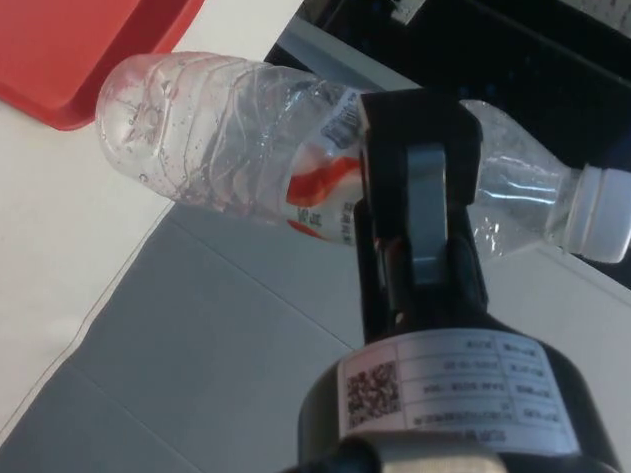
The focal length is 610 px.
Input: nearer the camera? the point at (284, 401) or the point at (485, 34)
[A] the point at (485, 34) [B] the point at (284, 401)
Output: B
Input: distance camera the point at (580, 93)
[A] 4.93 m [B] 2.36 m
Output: B
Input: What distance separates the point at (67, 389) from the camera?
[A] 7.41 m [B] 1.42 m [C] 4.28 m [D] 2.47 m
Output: B
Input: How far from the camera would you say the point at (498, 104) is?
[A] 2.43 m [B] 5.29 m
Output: A
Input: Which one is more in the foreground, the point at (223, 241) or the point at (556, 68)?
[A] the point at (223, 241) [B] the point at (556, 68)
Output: A
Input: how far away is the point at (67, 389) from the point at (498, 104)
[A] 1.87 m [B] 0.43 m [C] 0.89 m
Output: A
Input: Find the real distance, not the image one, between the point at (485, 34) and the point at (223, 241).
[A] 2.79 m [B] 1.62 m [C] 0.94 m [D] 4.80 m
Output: B
